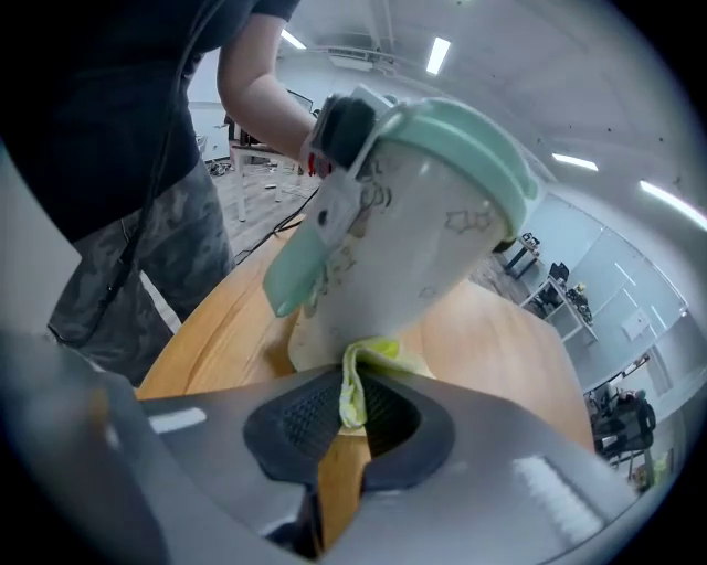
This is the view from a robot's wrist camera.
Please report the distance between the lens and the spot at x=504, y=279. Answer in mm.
Estimated at 2626 mm.
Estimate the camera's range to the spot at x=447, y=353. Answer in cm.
The depth is 21.2 cm.
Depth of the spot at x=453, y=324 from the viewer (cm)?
Its depth is about 25.8 cm.
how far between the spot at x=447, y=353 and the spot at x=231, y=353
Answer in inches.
10.8 in or so.
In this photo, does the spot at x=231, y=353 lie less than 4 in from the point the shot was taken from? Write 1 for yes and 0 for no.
0
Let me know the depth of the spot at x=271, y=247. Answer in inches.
Close to 10.5 in.
